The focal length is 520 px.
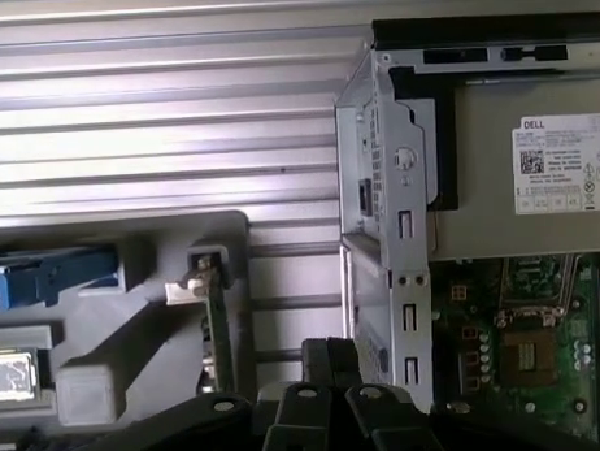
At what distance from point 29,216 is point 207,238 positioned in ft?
0.44

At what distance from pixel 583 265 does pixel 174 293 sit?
29.3cm

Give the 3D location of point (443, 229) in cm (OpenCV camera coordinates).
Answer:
(6.2, 0.2, 22.5)

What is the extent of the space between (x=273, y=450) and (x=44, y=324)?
0.34 m

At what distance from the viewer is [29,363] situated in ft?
1.20

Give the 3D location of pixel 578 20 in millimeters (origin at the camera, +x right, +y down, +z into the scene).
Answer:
(116, -85, 210)

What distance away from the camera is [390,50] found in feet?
0.69

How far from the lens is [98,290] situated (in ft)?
1.10

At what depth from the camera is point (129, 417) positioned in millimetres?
381

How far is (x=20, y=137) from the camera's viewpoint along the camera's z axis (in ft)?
1.22

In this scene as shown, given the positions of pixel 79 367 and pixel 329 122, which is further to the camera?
pixel 329 122

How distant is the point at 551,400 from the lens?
38.1 cm

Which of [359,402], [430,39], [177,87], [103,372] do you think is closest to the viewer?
[359,402]

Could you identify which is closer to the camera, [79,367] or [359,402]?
[359,402]

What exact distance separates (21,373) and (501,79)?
36.3 cm

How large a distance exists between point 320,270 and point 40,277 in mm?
201

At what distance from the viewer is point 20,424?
0.38 meters

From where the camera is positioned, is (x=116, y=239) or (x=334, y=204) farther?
(x=334, y=204)

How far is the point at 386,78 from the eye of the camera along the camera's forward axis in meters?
0.21

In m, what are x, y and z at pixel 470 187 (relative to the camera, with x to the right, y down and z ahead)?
(0.074, -0.017, 0.224)

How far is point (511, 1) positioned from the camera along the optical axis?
36.9 cm

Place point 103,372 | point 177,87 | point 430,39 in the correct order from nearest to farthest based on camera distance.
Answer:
point 430,39 < point 103,372 < point 177,87

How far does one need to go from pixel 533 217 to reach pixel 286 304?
0.20 meters
